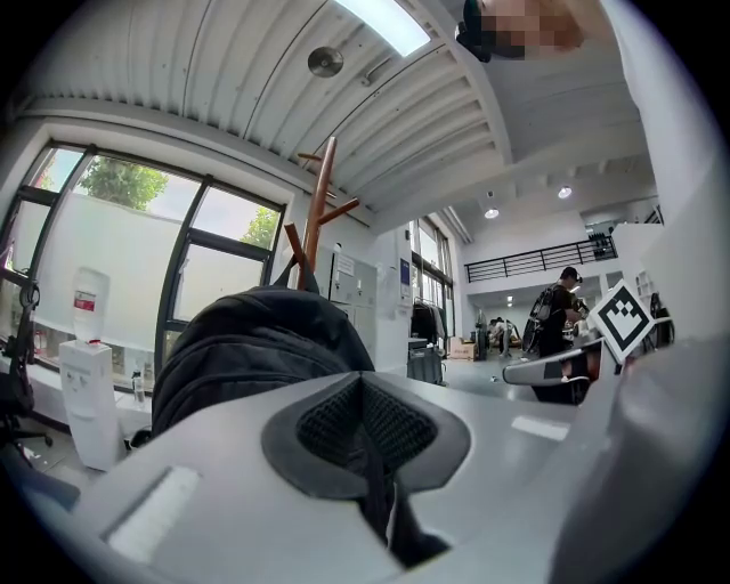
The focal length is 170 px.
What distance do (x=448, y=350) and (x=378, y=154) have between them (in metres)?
5.581

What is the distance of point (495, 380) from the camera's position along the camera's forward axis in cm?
245.4

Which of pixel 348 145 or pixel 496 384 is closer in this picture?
pixel 348 145

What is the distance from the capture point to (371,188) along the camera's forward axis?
210.8cm

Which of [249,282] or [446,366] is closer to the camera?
[249,282]

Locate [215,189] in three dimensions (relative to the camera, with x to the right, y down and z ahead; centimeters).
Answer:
(-162.1, -109.4, 137.6)

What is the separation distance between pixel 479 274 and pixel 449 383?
603.7 cm

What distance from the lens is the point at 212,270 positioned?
53.01 inches

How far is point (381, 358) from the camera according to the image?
170.3cm

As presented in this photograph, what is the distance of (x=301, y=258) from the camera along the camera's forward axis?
0.302 m

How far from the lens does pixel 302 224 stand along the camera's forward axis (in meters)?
1.827

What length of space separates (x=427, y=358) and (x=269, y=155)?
323.7cm

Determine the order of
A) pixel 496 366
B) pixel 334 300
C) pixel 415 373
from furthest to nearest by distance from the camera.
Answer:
pixel 496 366
pixel 415 373
pixel 334 300

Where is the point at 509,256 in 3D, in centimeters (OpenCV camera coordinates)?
(601.3, -139.3, 580.0)

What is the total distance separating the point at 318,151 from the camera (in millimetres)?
1513

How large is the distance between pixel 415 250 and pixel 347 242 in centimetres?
267.8

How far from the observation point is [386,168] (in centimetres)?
175.9
